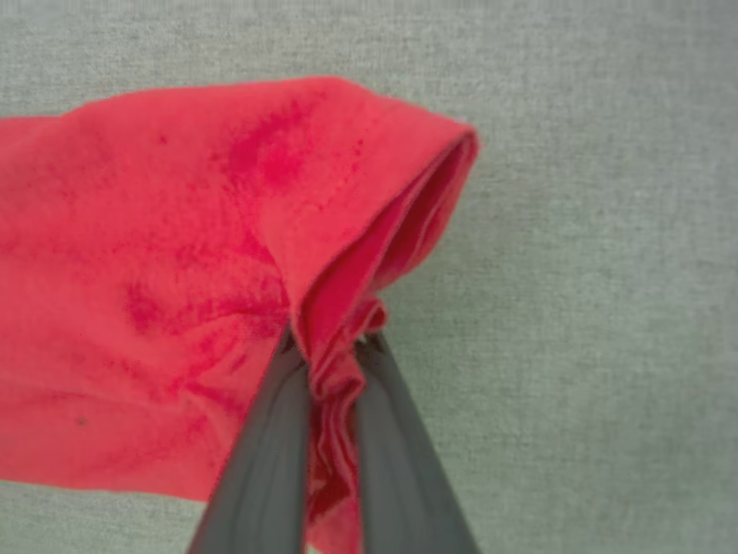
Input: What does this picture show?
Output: A wrist or gripper camera view of two dark gripper fingers at a bunched-up piece of red fabric lying on a pale grey-green woven surface.
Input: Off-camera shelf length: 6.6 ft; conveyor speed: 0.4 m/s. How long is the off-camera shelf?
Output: The off-camera shelf is 6.6 ft long.
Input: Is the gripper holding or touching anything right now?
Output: Yes, it has a bunched edge of red cloth between its fingers.
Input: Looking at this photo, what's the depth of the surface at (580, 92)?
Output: approximately 13.2 centimetres
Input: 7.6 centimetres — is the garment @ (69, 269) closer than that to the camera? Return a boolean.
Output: false
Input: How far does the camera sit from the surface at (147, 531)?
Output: approximately 13.1 centimetres
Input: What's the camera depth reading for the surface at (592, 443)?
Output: approximately 13.6 centimetres
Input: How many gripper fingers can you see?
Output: Two gripper fingers are visible.
